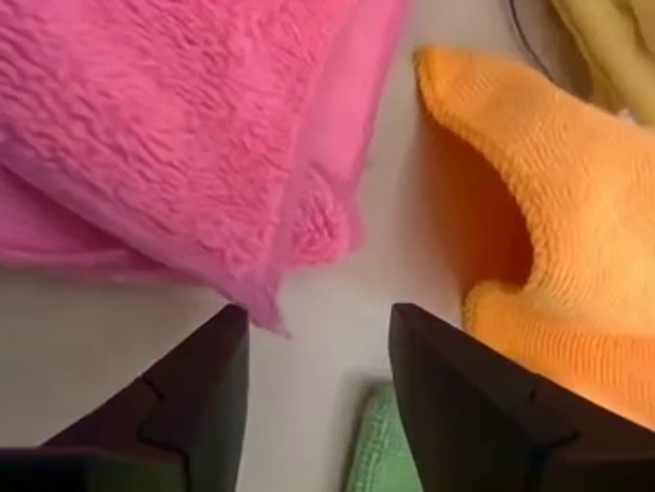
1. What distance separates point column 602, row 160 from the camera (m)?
~0.168 meters.
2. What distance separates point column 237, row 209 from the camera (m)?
~0.114 meters.
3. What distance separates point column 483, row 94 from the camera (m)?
~0.170 meters.
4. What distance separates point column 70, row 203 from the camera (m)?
~0.093 meters.
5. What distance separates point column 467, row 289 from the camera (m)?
~0.190 meters.
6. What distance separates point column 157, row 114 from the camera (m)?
~0.102 meters.
